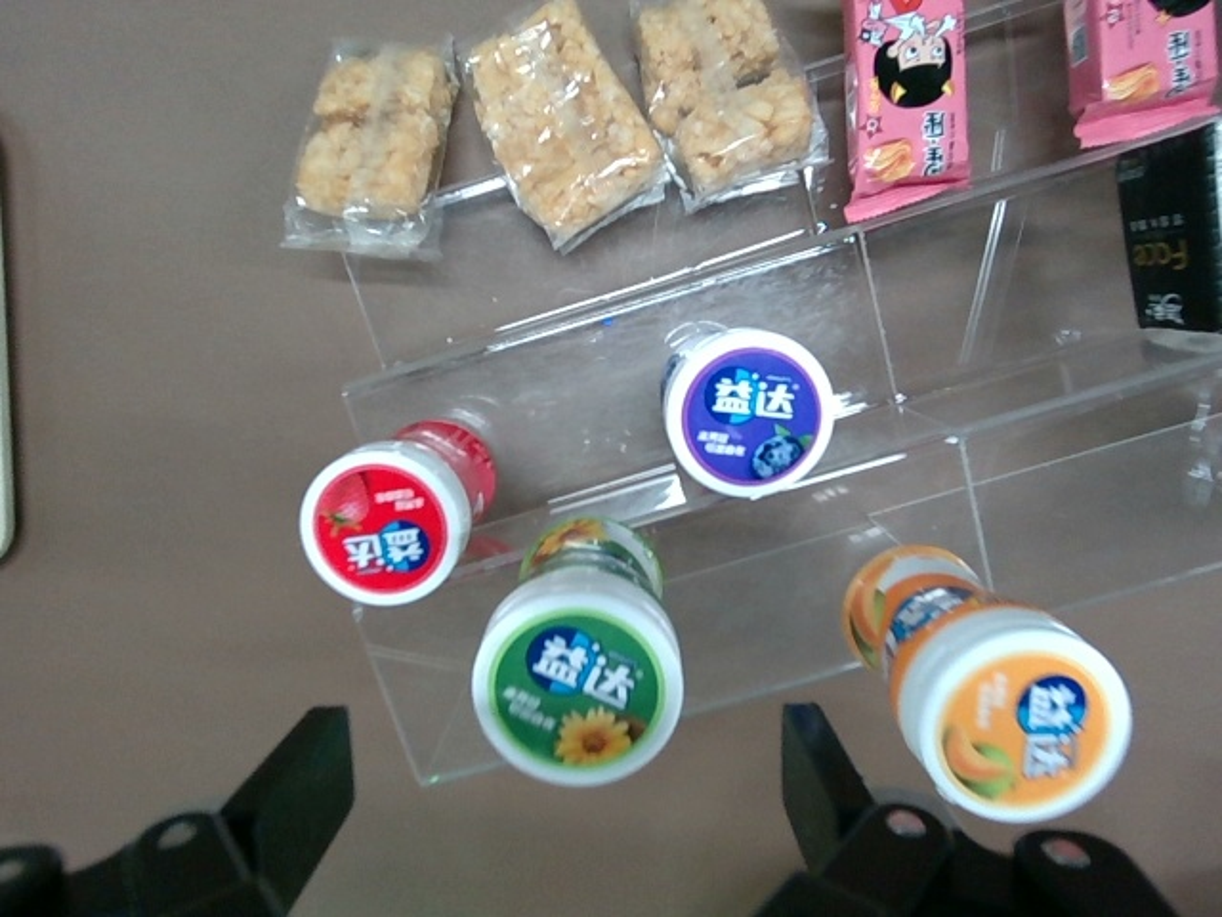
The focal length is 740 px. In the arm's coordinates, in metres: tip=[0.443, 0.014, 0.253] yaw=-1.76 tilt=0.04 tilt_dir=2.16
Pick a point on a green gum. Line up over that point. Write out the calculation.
Green gum: pixel (575, 679)
Going straight down, the gripper lands at: (584, 651)
Error right in the picture ≈ -0.003 m
Error up in the picture ≈ -0.008 m
Picture right, in the arm's axes = (cos(yaw), sin(yaw)) = (cos(-1.76), sin(-1.76)) = (-0.188, -0.982)
Picture up, in the arm's axes = (-sin(yaw), cos(yaw)) = (0.982, -0.188)
Move = error right × picture right + error up × picture up = -0.003 × (-0.188, -0.982) + (-0.008) × (0.982, -0.188) = (-0.007, 0.004) m
Goal = tip + move = (0.443, 0.014) + (-0.007, 0.004) = (0.436, 0.018) m
Distance to move = √((-0.007)² + 0.004²) = 0.008 m
Lined up already (within 0.02 m)? 0.008 < 0.02, so yes
